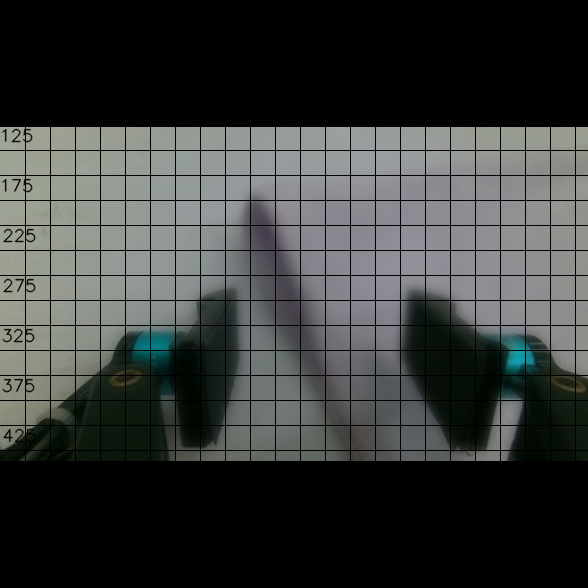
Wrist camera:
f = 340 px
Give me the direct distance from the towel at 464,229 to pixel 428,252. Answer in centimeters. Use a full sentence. distance from the towel at 464,229 to pixel 428,252 is roughly 3.3 centimeters
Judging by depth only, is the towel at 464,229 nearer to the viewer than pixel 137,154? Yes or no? no
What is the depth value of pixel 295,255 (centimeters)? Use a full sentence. The range from the camera to pixel 295,255 is 12.2 centimeters.
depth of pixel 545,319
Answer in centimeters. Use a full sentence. Judging by eye, pixel 545,319 is 15.1 centimeters from the camera.
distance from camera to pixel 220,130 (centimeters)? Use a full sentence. Measured from the camera, pixel 220,130 is 17.1 centimeters away.
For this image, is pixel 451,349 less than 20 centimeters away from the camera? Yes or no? yes
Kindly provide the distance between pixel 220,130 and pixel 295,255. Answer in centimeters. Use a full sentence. The direct distance between pixel 220,130 and pixel 295,255 works out to 9.2 centimeters.
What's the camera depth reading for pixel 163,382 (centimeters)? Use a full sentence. The scene depth at pixel 163,382 is 7.0 centimeters.
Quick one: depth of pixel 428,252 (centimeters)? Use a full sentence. Pixel 428,252 sits 15.6 centimeters from the camera.
